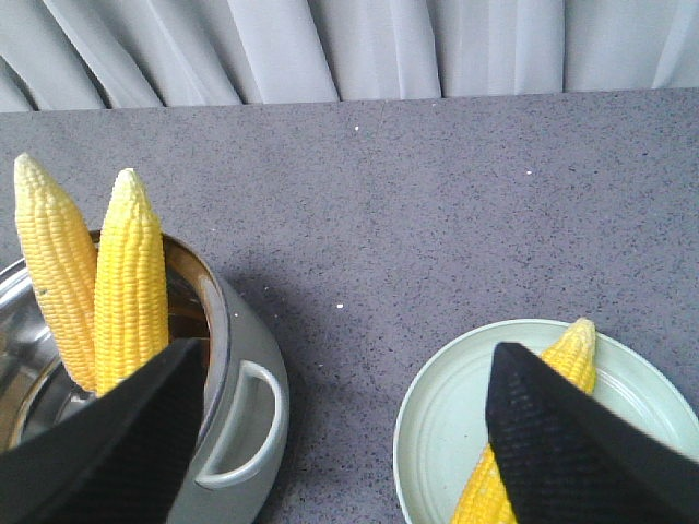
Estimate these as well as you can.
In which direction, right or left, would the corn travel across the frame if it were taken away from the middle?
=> left
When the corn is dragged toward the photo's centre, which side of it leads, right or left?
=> right
